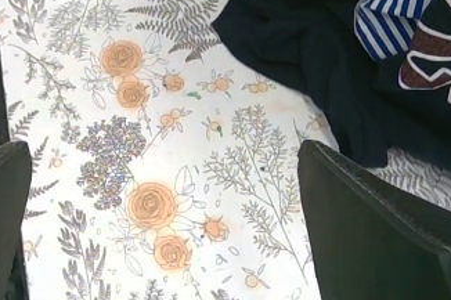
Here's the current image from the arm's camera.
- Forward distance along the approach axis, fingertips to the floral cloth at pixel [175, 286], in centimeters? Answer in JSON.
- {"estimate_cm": 6.6}
